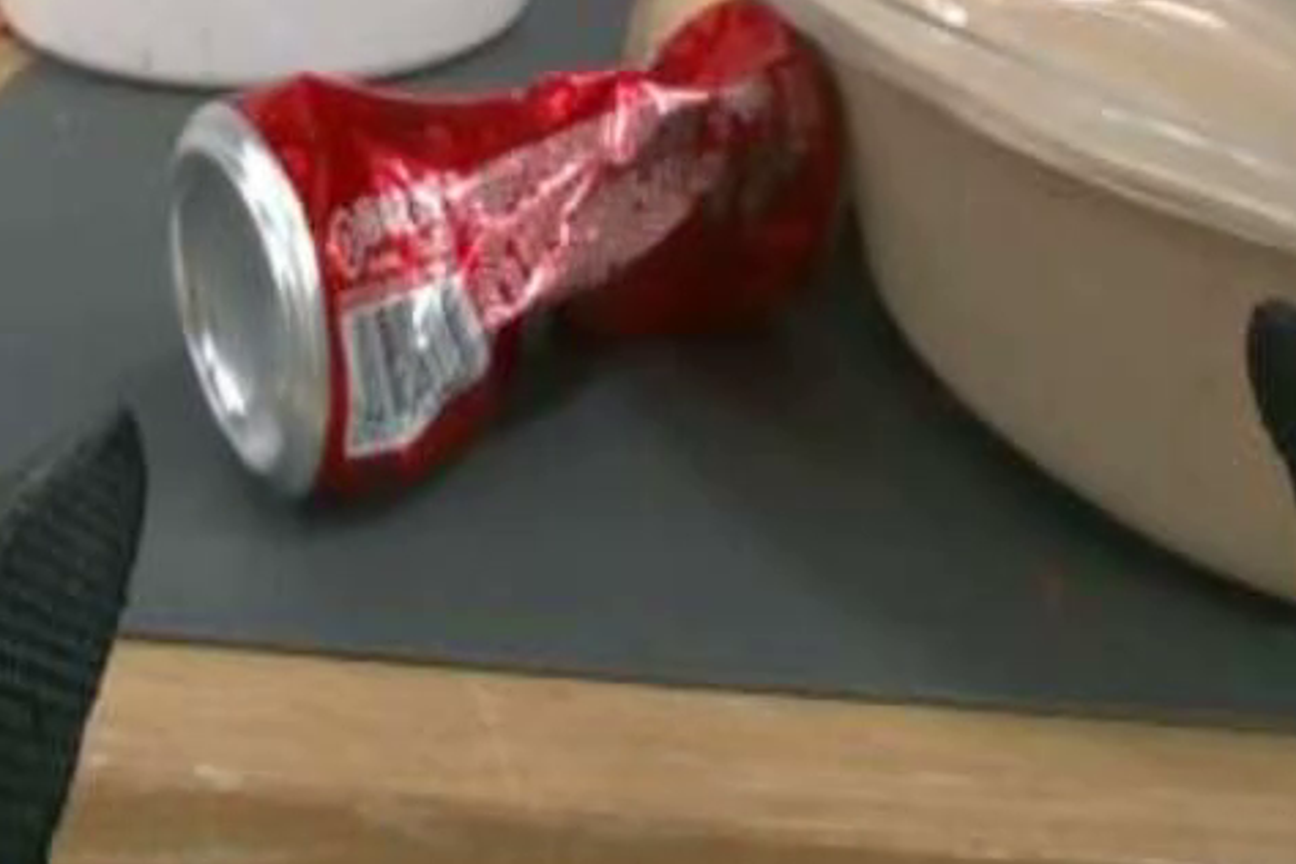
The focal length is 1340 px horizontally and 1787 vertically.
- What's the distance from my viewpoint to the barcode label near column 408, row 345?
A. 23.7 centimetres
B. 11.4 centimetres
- A
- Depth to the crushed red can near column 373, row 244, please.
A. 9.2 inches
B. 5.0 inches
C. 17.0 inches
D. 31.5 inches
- A
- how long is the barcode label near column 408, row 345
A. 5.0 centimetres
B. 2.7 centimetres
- B
